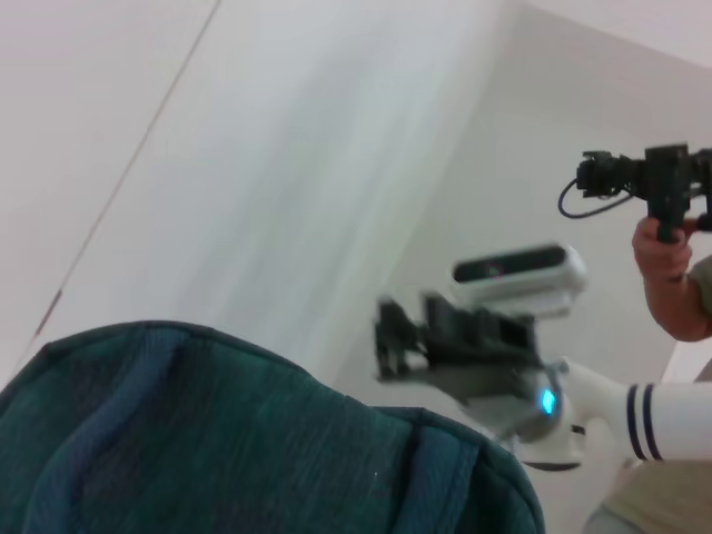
The estimated depth of pixel (x=563, y=179) from the camera is one hundred seventy-three centimetres.
The camera is separated from pixel (x=506, y=81) by one hundred seventy-eight centimetres.
A straight line from pixel (x=130, y=215) to pixel (x=313, y=362) would be eighty-one centimetres long.
Measured point to point, pixel (x=506, y=81) and pixel (x=365, y=58) are ninety-one centimetres apart.
A straight line from pixel (x=622, y=116) to pixel (x=300, y=188) would be one hundred twelve centimetres long.
Pixel (x=130, y=215) appears at a camera distance of sixty-four centimetres.
The z-distance from the camera to pixel (x=365, y=58) is ninety-eight centimetres.
